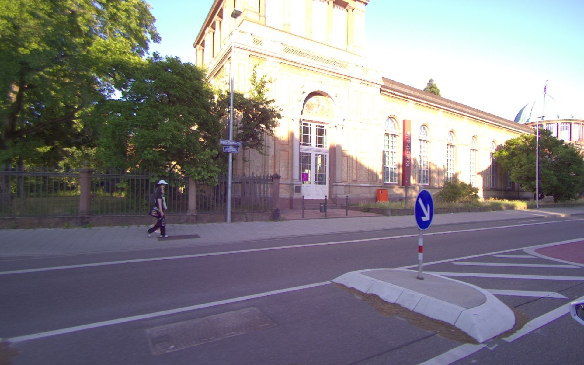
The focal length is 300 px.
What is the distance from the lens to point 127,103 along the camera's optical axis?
417 inches

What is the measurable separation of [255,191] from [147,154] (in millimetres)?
6334

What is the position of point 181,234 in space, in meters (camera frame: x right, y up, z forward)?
(-3.67, -1.56, 9.74)

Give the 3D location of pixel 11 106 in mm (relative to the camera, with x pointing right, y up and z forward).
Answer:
(-10811, 2866, 11456)

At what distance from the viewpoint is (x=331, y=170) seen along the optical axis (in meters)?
21.7

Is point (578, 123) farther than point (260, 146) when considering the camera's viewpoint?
Yes

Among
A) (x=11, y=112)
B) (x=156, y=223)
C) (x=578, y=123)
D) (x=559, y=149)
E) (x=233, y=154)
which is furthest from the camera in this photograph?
(x=578, y=123)

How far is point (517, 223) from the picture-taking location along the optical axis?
48.3ft

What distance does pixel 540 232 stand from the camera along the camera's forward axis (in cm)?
1112

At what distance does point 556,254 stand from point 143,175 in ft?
42.7

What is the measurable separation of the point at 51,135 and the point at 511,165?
175ft

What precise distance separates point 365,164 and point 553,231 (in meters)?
13.1

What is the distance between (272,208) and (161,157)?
5093 millimetres

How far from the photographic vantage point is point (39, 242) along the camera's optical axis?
798cm

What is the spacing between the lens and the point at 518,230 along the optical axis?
11667 mm

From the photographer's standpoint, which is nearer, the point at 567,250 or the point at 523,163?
the point at 567,250

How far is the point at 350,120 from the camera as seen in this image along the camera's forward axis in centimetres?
2251

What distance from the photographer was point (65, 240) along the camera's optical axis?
8428 millimetres

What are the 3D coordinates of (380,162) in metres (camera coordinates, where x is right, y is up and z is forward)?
(7.27, 1.77, 25.43)

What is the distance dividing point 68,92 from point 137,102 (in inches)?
82.1

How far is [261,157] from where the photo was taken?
744 inches

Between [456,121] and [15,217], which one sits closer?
[15,217]

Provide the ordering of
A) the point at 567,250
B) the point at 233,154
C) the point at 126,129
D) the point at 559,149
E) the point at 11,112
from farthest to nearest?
1. the point at 559,149
2. the point at 233,154
3. the point at 11,112
4. the point at 126,129
5. the point at 567,250
